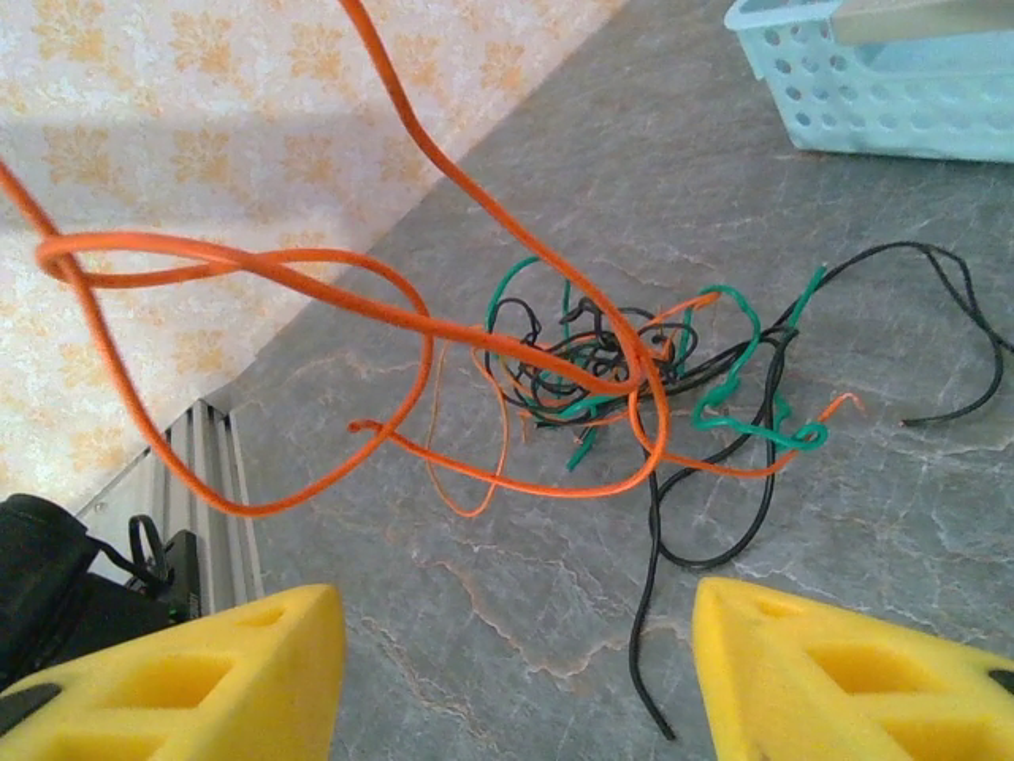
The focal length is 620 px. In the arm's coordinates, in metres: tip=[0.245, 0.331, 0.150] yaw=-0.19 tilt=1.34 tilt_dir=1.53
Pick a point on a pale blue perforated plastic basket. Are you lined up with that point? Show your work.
Pale blue perforated plastic basket: pixel (935, 99)
Spot straight below the gripper: below the image
Gap right in the image ≈ 0.147 m
Gap up in the image ≈ 0.211 m
Image right, in the arm's axes = (cos(yaw), sin(yaw)) = (cos(-0.19), sin(-0.19)) = (0.982, -0.189)
Image up, in the arm's axes = (-sin(yaw), cos(yaw)) = (0.189, 0.982)
Move = gap right × image right + gap up × image up = 0.147 × (0.982, -0.189) + 0.211 × (0.189, 0.982) = (0.184, 0.179) m
New position = tip + move = (0.245, 0.331) + (0.184, 0.179) = (0.429, 0.510) m
Distance to move = √(0.184² + 0.179²) = 0.257 m
Lined up (within 0.02 m)? 0.257 ≥ 0.02, so no
